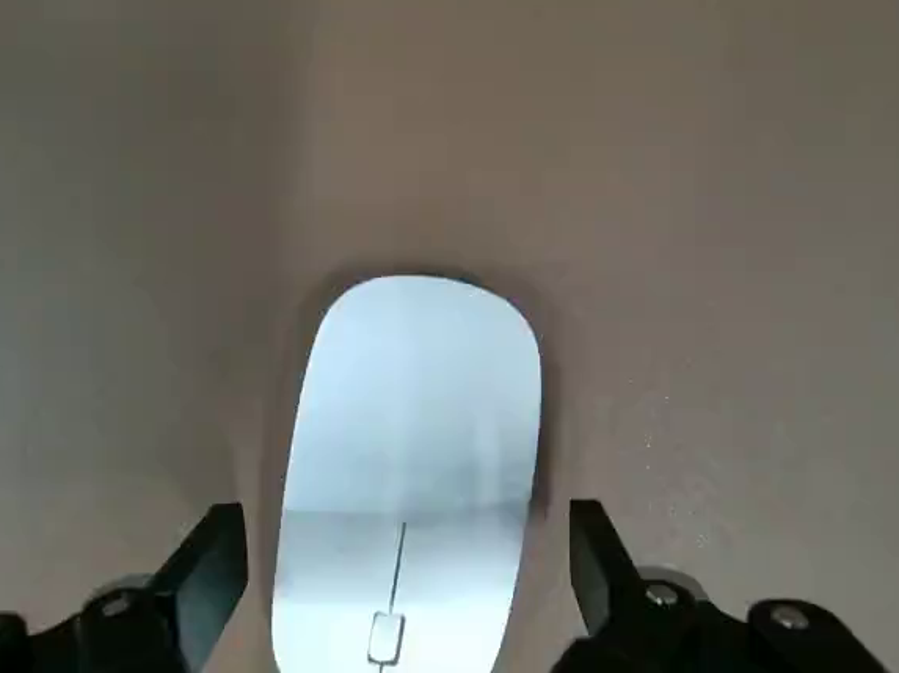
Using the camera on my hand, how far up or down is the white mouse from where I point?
Up 0.8 inches

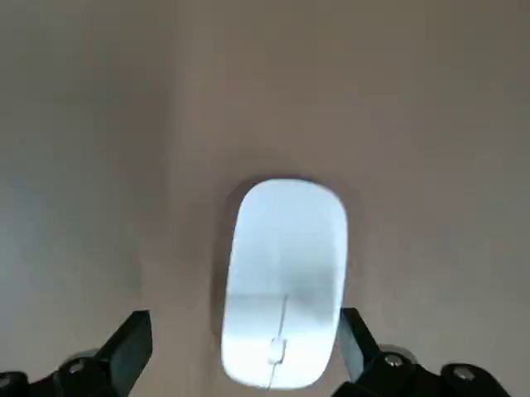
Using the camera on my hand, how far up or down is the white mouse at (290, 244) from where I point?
Up 1.2 inches

